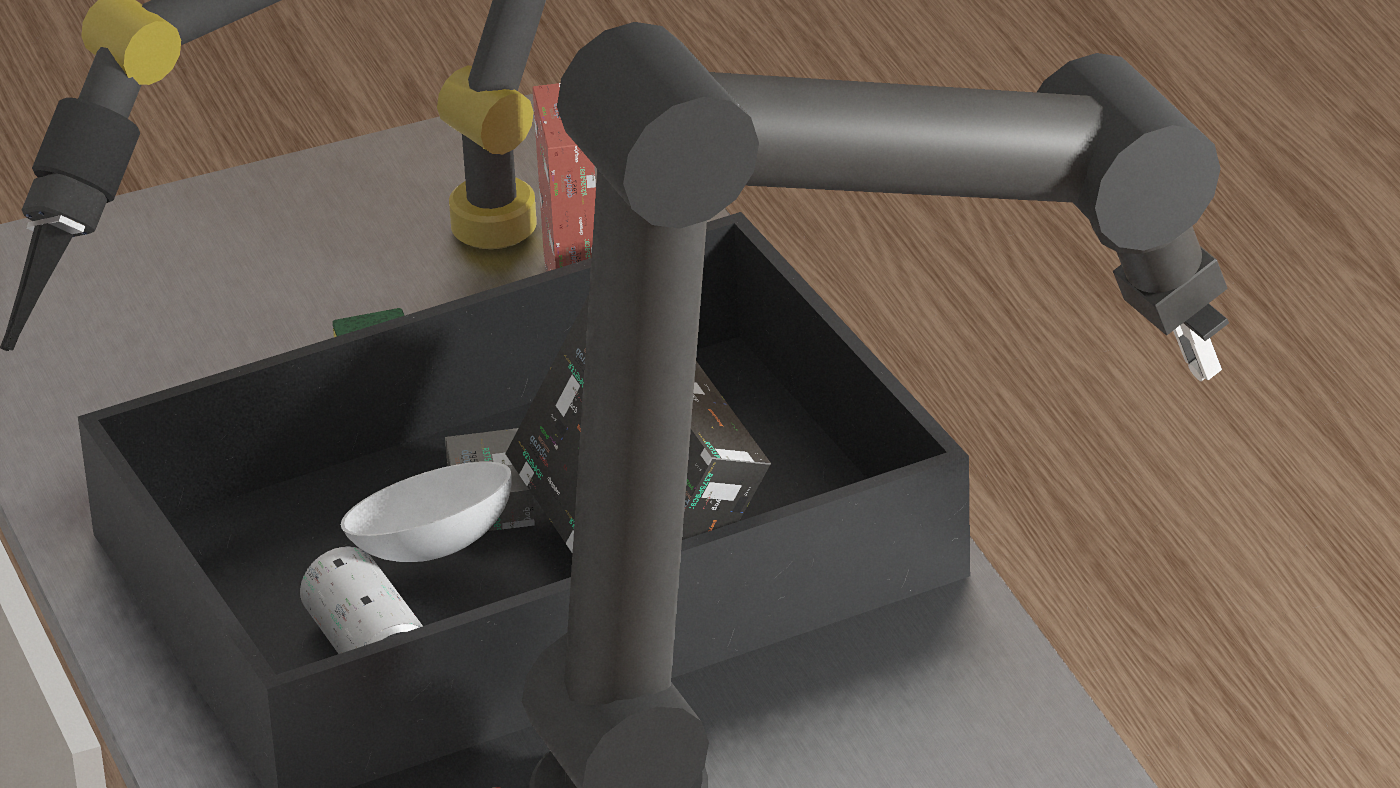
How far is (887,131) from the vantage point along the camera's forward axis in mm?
3629

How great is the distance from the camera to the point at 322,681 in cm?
389.2

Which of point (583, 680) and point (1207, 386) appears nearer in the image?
point (583, 680)

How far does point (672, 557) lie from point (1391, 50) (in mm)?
2382

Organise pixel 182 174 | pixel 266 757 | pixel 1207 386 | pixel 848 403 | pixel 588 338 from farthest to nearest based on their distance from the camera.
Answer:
pixel 182 174 > pixel 1207 386 > pixel 848 403 > pixel 266 757 > pixel 588 338

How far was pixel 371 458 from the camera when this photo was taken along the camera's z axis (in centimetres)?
430.2

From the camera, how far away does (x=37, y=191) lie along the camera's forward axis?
4.280 m

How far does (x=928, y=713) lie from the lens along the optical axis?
4007 millimetres

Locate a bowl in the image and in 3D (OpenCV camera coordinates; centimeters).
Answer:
(430, 512), at (-21.8, 9.6, 417.5)

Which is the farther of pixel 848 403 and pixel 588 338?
pixel 848 403

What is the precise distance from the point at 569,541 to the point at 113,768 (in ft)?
3.273

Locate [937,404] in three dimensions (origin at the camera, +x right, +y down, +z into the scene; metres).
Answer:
(0.249, 0.011, 5.411)

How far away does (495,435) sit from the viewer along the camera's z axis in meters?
4.257

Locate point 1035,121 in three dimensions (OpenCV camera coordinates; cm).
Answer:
(24.0, -19.5, 368.7)

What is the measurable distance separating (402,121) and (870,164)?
2.321m

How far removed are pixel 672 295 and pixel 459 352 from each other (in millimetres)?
694

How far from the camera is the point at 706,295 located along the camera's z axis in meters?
4.385

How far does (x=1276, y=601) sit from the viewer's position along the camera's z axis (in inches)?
201.51
